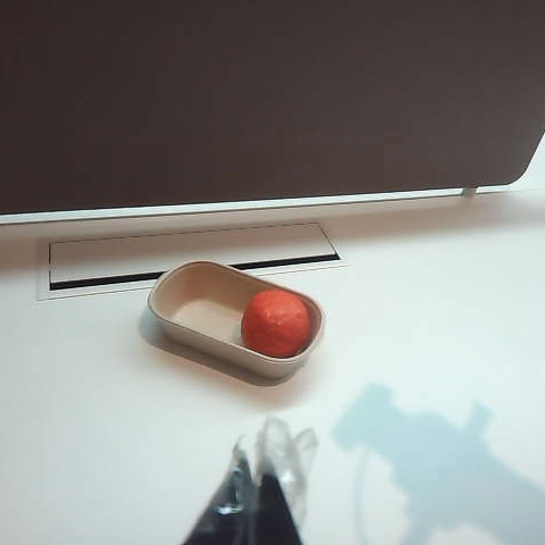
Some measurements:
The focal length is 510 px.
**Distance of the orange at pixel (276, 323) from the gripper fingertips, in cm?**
42.6

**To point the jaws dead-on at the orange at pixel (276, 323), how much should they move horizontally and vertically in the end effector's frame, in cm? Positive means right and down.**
(-2.1, 21.7)

